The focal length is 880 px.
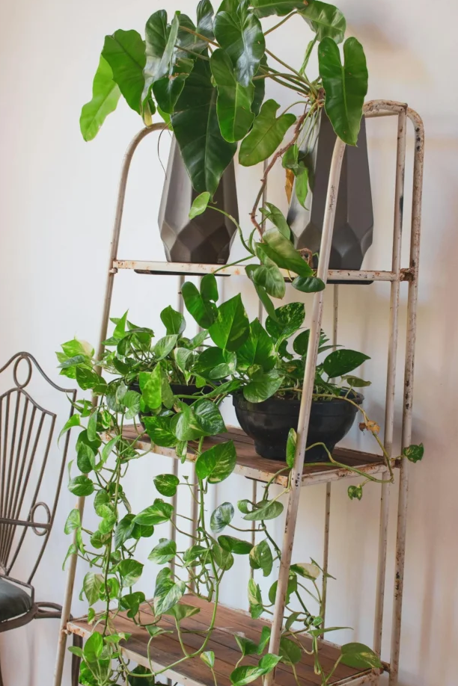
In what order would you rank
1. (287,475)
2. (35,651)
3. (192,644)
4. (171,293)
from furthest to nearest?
(35,651), (171,293), (192,644), (287,475)

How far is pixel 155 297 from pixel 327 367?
0.73m

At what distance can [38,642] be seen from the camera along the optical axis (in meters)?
2.57

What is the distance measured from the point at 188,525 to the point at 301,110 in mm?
980

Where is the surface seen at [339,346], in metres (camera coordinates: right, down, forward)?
(0.22, 0.01, 1.79)

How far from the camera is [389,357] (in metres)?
1.59

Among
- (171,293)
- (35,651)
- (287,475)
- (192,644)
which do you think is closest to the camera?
(287,475)

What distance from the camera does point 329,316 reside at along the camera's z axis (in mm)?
1801

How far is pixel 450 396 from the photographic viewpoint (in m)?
1.58

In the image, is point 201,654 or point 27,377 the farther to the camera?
point 27,377

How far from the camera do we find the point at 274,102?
1.40 m

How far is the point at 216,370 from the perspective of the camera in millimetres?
1432

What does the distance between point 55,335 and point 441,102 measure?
131 centimetres

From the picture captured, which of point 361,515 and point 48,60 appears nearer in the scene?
point 361,515

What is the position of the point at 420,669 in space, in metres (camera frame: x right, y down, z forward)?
(0.36, 0.61, 1.62)

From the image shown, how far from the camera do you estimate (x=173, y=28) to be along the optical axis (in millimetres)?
1357

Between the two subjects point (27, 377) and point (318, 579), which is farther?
point (27, 377)

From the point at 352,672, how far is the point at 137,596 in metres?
0.43

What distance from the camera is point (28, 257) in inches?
101

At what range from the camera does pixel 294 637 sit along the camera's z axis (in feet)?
5.53

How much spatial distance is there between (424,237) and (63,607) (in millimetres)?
1016

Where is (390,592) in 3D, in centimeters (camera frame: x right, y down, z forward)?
(31, 48, 167)

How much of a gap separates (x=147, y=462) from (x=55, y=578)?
0.55 meters
